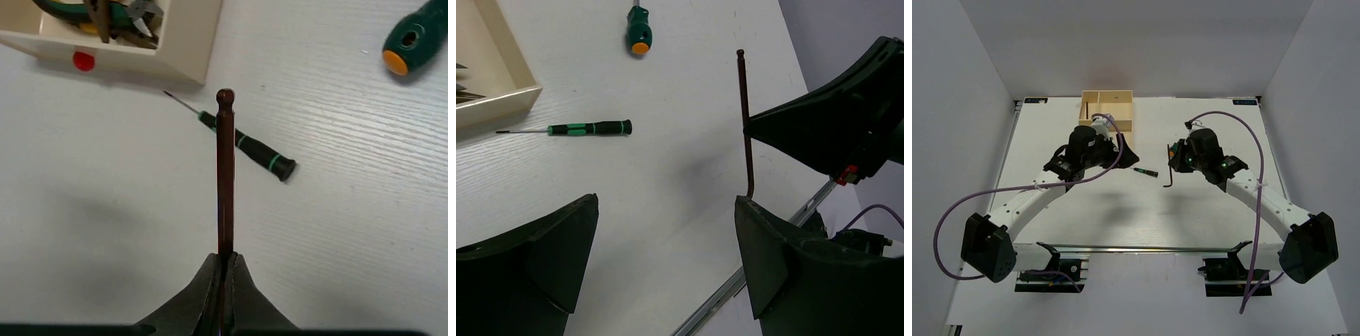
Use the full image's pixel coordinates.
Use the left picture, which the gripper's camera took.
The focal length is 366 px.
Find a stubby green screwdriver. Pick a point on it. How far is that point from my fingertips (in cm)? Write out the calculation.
Where the fingertips would meet: pixel (227, 263), depth ≈ 14.9 cm
Stubby green screwdriver: pixel (427, 30), depth ≈ 23.1 cm
Ahead = object depth - fingertip depth = 23.1 - 14.9 = 8.2 cm
Right of the fingertips ≈ 12.5 cm
Down from the fingertips ≈ -14.0 cm
Straight-line distance = √(ahead² + right² + down²) = √(8.2² + 12.5² + (-14.0)²) = 20.5 cm
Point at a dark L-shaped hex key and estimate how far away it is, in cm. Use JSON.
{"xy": [224, 170], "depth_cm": 12.9}
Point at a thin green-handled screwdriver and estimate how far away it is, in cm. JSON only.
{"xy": [255, 157], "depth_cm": 30.0}
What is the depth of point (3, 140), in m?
0.436
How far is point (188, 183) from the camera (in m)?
0.338
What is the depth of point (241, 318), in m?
0.083
